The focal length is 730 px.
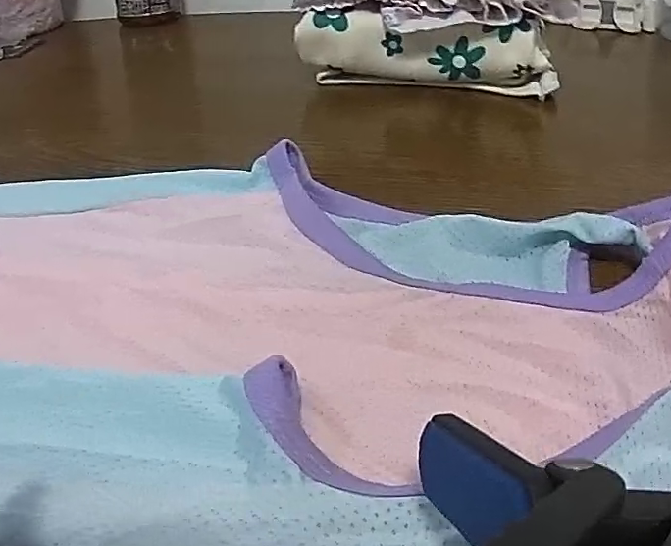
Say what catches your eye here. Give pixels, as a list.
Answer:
- pink-and-blue mesh vest (200, 310)

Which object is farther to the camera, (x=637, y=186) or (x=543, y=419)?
(x=637, y=186)

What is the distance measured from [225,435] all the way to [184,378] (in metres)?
0.03

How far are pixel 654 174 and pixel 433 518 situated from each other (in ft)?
0.85

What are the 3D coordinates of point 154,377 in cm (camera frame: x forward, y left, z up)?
(22.2, 5.6, -3.3)

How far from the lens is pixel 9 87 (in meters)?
0.53

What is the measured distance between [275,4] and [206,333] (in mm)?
543

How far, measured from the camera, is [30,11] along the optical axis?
25.77 inches

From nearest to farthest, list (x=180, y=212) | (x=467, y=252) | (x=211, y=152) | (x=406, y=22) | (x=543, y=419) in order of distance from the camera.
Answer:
(x=543, y=419) < (x=467, y=252) < (x=180, y=212) < (x=211, y=152) < (x=406, y=22)

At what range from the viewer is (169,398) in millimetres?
214

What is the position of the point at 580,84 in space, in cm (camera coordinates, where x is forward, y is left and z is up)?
(47.5, -17.2, 12.6)

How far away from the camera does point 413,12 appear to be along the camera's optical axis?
43.6cm

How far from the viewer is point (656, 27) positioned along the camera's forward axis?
0.61 metres

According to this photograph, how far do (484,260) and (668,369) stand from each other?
0.286ft

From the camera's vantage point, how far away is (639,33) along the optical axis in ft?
1.98

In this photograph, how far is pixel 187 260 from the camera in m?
0.28

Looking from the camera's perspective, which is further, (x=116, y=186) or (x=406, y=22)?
(x=406, y=22)

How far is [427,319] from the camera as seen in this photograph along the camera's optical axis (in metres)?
0.25
